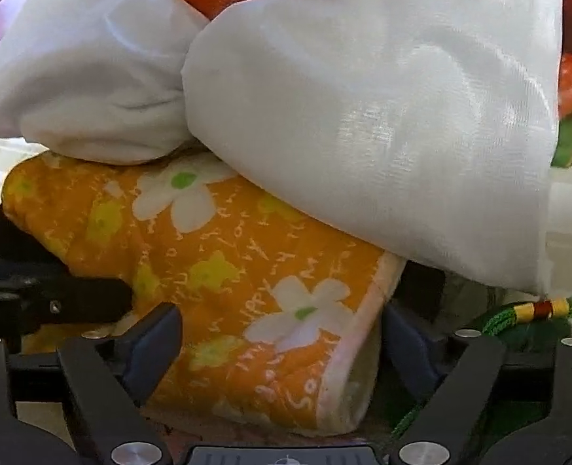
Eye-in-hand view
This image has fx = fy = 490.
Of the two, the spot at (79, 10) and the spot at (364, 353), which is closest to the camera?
spot at (364, 353)
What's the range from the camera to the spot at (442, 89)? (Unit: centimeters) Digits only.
15
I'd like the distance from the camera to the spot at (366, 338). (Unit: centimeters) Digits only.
15
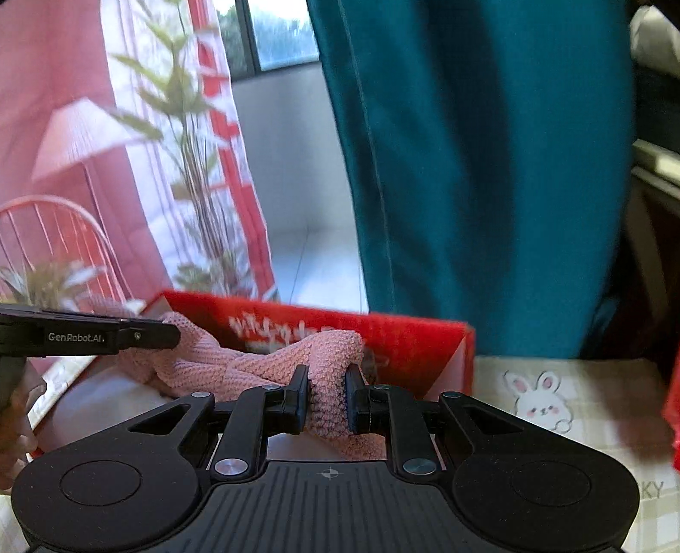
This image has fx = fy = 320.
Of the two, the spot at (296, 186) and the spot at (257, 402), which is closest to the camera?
spot at (257, 402)
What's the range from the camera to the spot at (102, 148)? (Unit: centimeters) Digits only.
47
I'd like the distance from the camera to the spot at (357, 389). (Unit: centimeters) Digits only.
10
